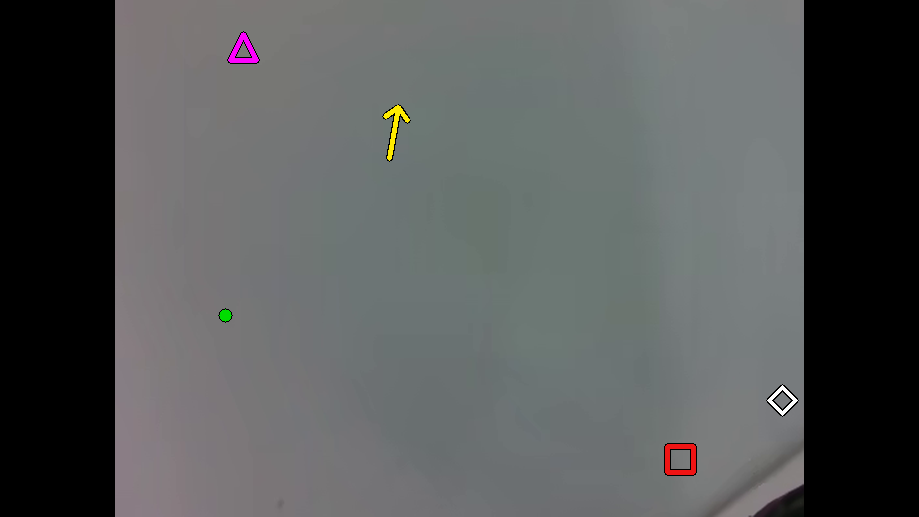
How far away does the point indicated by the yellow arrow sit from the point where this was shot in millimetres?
333
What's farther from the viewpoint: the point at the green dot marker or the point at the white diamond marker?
point at the white diamond marker
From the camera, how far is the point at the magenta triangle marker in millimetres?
290
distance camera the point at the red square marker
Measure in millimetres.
519
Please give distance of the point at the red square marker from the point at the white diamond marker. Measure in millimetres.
107
